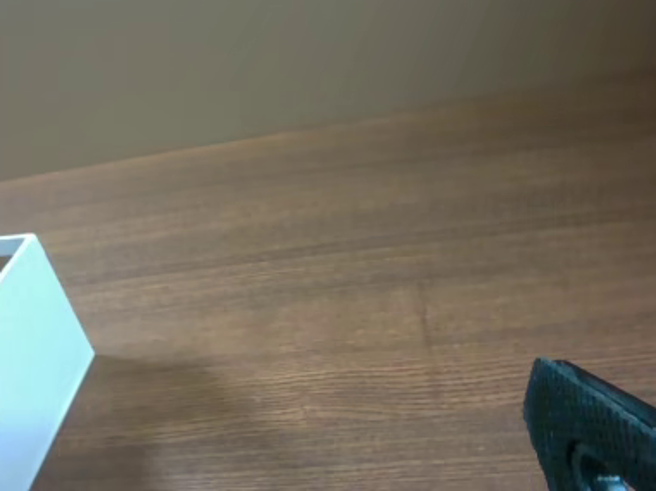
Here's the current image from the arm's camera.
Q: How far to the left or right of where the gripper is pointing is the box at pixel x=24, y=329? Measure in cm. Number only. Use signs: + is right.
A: -14.1
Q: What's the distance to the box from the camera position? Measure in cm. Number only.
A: 31.2
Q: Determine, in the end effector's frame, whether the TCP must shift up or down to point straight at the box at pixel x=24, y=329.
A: down
